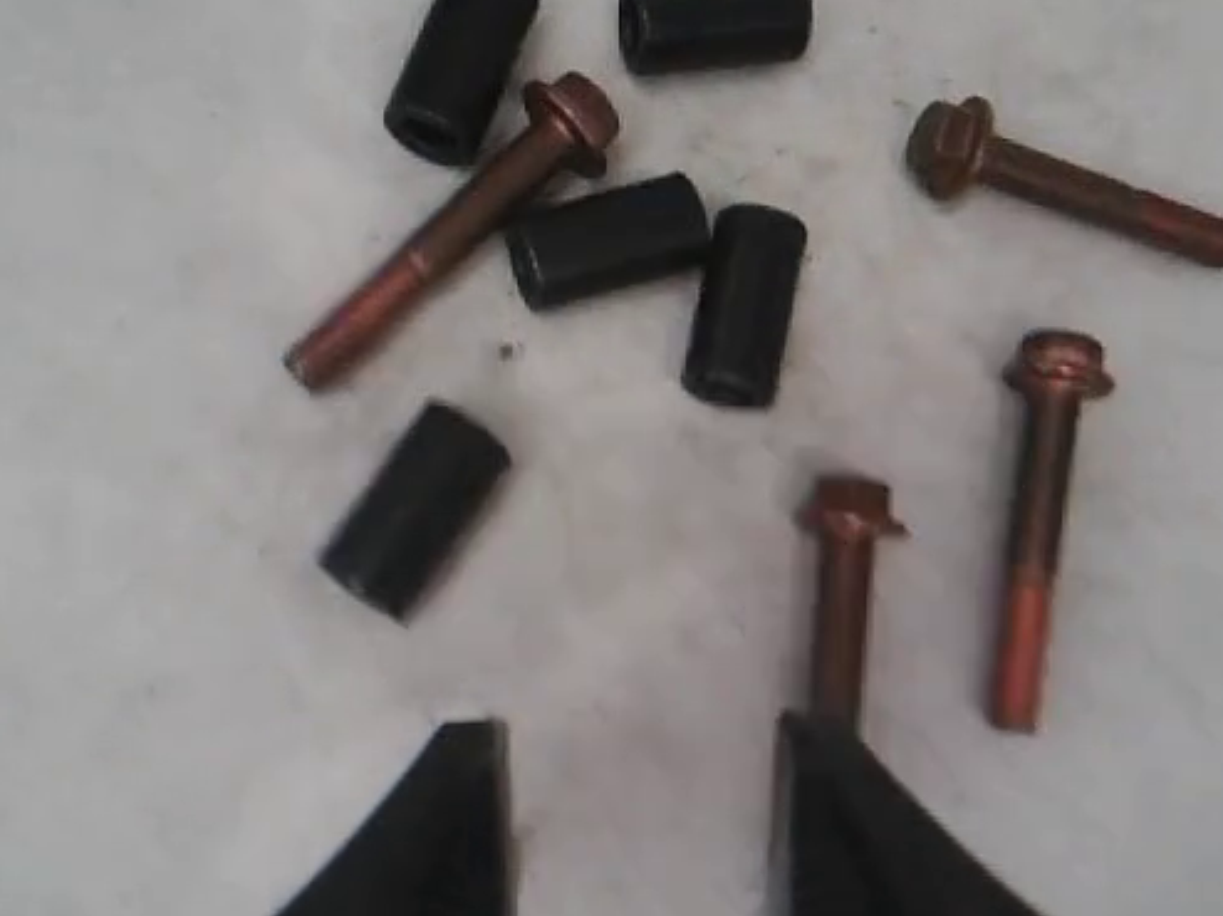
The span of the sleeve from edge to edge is 1.8 cm.
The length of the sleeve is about 3.4 cm.
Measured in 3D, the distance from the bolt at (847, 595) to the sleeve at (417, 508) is 7.7 cm.
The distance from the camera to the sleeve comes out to 19.6 cm.
